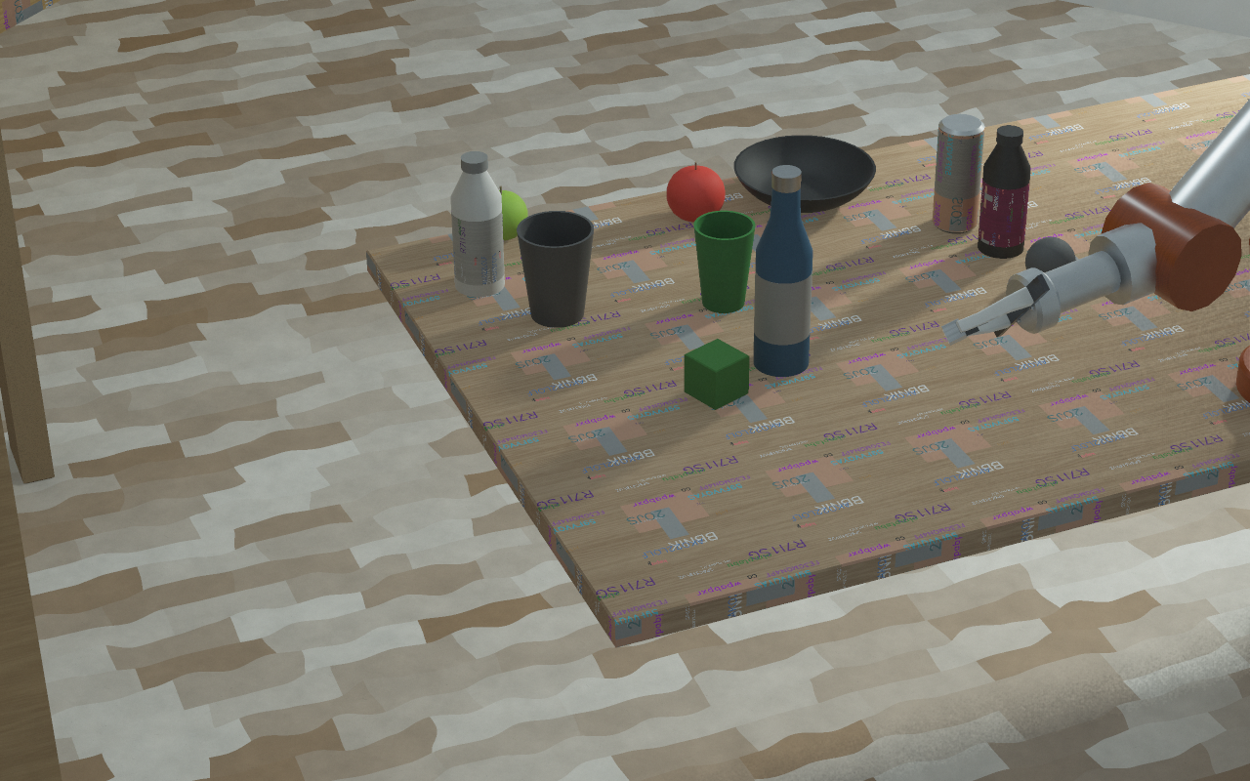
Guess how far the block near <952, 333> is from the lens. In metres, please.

2.33

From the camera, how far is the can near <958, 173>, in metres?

2.91

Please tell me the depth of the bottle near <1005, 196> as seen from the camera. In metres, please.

2.86

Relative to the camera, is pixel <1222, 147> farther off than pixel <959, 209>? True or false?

False

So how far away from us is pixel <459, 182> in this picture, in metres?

2.79

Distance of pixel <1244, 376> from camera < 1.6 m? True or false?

False

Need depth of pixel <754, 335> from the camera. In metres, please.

2.69

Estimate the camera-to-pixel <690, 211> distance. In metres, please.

2.95

